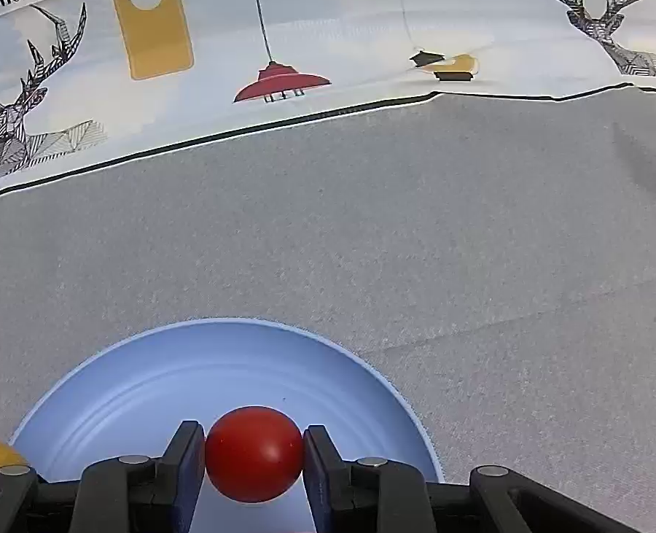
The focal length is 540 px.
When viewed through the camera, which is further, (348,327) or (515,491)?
(348,327)

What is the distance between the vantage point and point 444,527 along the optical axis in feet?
0.29

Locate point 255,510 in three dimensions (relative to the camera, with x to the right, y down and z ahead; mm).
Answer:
(-30, 106, 218)

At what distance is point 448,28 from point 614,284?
12.52 inches

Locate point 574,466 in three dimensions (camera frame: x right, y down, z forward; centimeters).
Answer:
(12.0, 9.1, 22.9)

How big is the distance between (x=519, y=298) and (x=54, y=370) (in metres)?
0.27

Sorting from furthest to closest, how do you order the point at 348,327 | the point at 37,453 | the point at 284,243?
the point at 284,243
the point at 348,327
the point at 37,453

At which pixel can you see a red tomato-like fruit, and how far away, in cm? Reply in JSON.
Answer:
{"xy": [253, 454], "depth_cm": 12.8}

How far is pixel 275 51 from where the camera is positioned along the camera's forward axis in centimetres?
47.9

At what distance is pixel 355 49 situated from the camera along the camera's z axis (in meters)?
0.48

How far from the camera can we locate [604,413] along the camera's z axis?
245mm

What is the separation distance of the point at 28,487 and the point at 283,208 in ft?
0.93

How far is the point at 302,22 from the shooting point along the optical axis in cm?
48.2

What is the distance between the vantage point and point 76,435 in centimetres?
23.6

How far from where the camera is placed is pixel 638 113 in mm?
408

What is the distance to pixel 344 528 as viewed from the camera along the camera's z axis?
3.62 inches

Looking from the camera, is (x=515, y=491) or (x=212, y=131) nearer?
(x=515, y=491)

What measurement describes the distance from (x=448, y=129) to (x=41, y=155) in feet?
1.09
